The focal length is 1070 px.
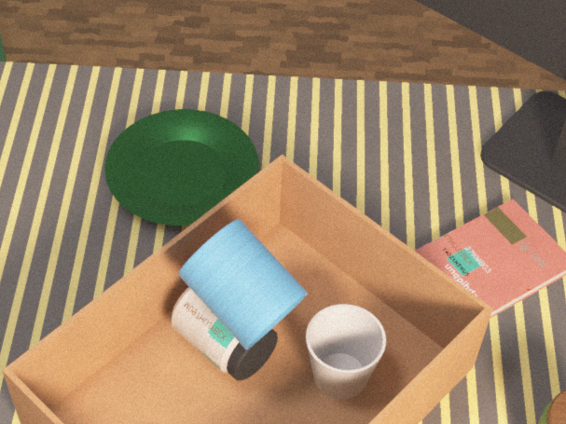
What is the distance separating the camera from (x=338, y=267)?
127.7cm

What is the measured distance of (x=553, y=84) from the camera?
8.698ft

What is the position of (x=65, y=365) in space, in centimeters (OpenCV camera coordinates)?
(-22.9, 16.2, 112.1)

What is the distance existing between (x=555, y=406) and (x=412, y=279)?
206 millimetres

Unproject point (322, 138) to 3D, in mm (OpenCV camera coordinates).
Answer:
(52, -97, 1410)

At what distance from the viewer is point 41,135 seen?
1.398 meters

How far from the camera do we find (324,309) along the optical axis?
3.754ft

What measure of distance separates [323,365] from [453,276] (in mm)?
239

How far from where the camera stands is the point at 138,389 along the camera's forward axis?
1.166 m

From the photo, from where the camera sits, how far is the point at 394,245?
1160 millimetres

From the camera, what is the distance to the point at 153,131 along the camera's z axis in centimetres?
139.2

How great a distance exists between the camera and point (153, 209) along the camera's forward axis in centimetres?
131.3

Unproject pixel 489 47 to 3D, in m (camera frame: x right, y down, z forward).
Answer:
(0.525, -0.421, 2.729)

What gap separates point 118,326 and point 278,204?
0.253 metres

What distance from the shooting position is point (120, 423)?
1.141 meters
